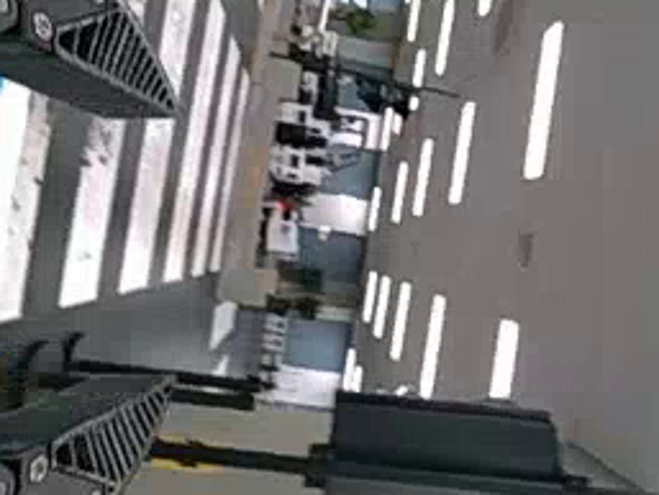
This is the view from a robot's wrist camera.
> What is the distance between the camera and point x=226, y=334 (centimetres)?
~669.5 cm.
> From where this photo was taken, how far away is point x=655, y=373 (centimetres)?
~241.6 cm.
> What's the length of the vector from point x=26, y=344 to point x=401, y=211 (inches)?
~260.9 in.
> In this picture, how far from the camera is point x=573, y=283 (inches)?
~129.8 in.
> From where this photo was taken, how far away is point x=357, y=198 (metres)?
~9.655 m.
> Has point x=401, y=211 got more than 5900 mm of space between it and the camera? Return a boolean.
True
